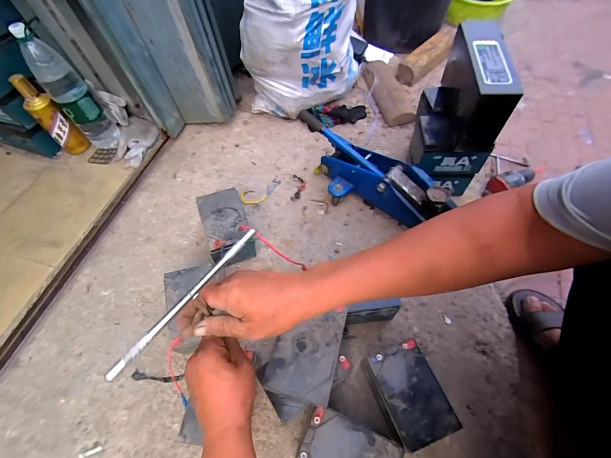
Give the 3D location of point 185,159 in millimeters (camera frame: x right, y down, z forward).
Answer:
(-361, -209, 900)

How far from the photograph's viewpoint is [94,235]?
752 millimetres

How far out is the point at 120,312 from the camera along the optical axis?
0.662 meters

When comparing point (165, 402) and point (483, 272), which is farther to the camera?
point (165, 402)

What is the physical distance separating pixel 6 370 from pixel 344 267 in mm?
738

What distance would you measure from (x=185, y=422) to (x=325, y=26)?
90.3cm

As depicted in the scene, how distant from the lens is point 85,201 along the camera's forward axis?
0.814 metres

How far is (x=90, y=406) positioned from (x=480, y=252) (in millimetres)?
718

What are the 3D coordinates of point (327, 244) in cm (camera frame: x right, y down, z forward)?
(5.6, 4.1, 76.8)

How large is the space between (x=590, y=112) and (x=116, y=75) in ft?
5.153

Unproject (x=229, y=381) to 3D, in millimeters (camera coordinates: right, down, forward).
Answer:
(-88, 178, 349)

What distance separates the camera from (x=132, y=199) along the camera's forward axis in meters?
0.809

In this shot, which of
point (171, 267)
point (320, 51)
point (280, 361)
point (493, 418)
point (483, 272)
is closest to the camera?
point (483, 272)

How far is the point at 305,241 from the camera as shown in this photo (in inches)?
30.31

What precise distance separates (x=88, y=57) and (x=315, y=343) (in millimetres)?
996

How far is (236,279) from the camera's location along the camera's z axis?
33.1 centimetres

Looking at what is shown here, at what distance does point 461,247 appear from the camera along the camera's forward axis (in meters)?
0.314

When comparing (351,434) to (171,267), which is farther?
(171,267)

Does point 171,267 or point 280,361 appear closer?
point 280,361

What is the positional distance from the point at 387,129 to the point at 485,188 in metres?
0.359

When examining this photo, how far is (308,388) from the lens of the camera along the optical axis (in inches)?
16.79

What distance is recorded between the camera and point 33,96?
0.796 metres

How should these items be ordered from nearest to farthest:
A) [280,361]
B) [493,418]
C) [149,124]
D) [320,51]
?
[280,361] → [493,418] → [320,51] → [149,124]
